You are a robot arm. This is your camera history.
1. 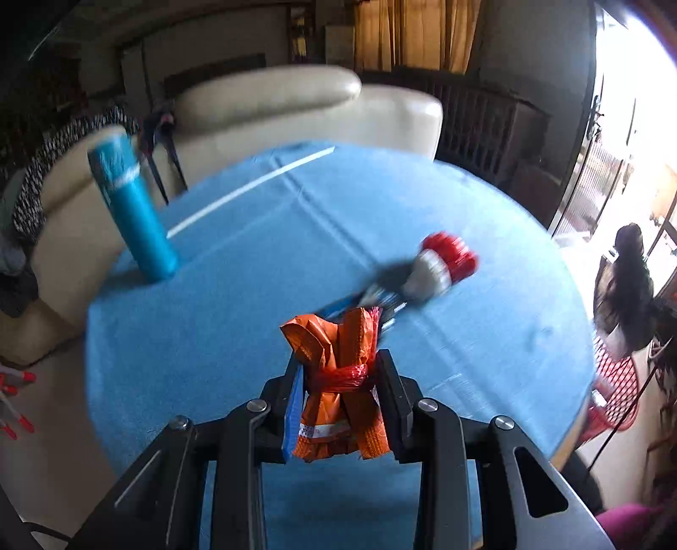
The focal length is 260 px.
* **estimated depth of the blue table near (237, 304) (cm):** 27.1
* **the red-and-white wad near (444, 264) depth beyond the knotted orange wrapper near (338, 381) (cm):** 17.9
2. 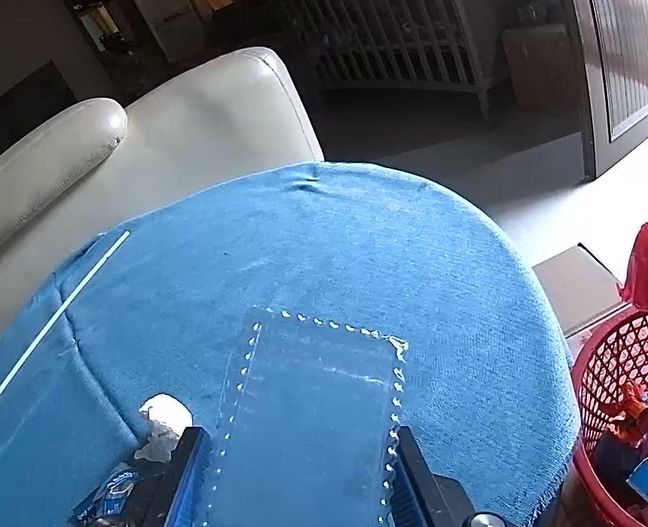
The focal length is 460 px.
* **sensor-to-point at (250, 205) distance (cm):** 62.9
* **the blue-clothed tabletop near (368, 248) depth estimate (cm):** 45.4
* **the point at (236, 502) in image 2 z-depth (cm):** 9.4
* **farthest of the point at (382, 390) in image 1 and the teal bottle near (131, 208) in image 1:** teal bottle near (131, 208) in image 1
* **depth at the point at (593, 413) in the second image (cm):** 34.4
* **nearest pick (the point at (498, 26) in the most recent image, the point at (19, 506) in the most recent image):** point at (19, 506) in the most recent image
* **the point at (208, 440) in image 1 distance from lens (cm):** 6.1
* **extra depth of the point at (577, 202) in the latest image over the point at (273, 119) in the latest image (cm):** 38.9
